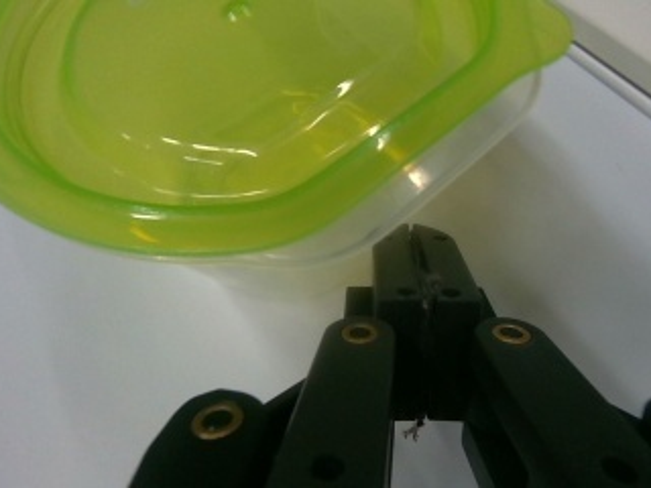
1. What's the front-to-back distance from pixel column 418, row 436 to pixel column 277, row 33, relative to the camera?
74 mm.
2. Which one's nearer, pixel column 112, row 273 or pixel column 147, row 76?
Pixel column 112, row 273.
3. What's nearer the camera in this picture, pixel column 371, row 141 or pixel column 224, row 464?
Pixel column 224, row 464.
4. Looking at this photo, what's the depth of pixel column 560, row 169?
127 mm.
